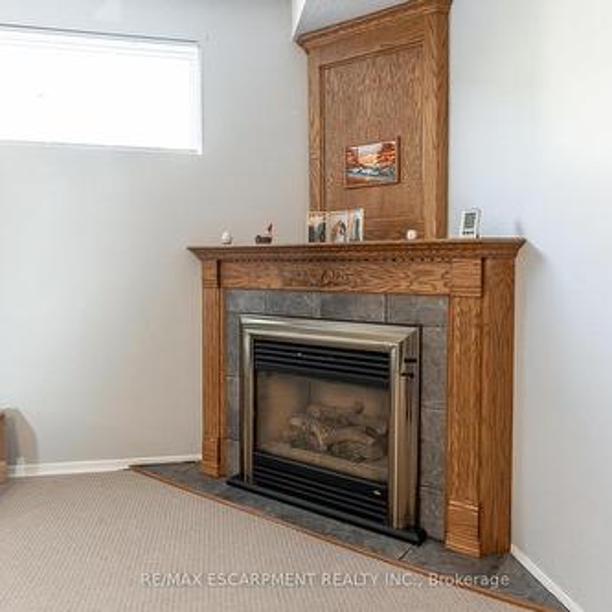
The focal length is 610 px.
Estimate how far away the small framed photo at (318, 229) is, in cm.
308.8
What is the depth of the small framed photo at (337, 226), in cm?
304.3
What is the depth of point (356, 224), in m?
2.963
